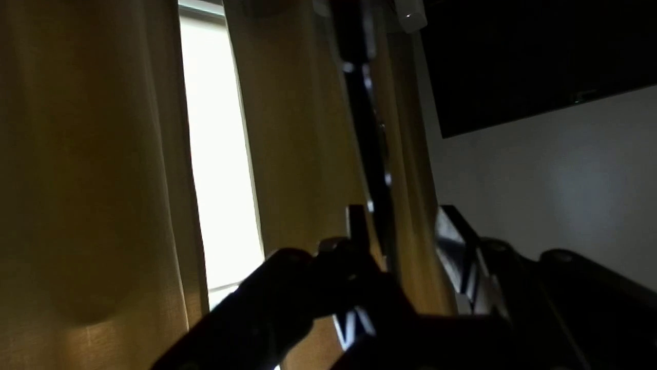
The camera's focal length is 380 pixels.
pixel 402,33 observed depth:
66.3 in
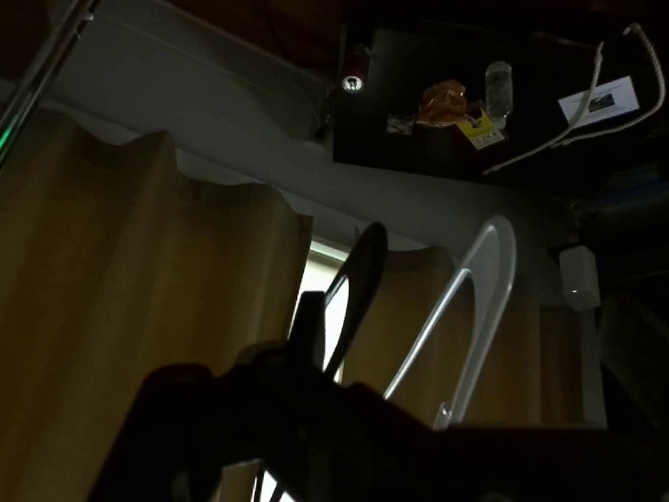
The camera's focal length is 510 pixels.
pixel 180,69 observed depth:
66.3 in
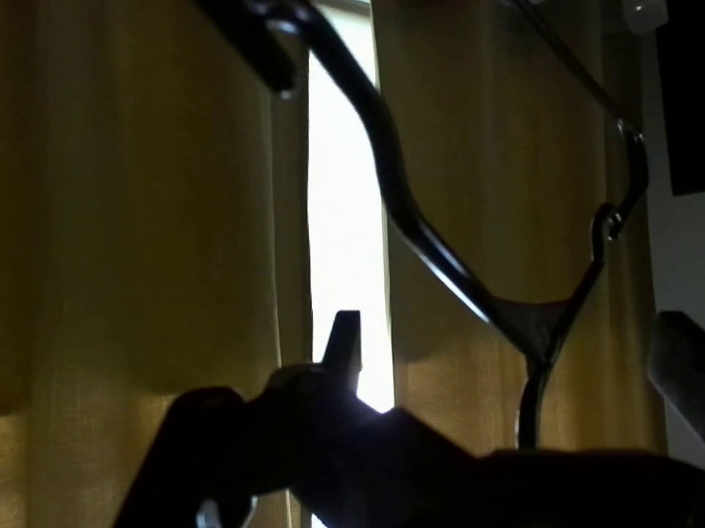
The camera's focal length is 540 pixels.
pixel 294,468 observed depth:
4.6 in
